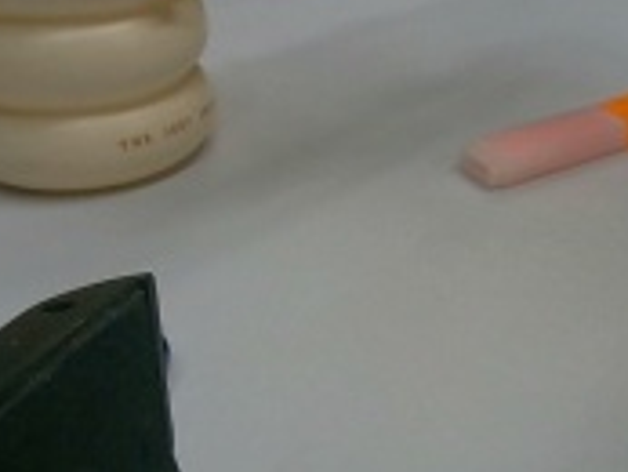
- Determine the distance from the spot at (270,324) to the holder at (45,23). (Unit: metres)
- approx. 0.124 m
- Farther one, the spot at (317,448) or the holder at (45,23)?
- the holder at (45,23)
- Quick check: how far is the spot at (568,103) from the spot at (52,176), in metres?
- approx. 0.243 m
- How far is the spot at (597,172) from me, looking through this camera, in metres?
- approx. 0.333 m
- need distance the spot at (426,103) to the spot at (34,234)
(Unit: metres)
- approx. 0.190 m
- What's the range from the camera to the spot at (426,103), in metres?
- approx. 0.392 m
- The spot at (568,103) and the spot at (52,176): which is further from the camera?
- the spot at (568,103)
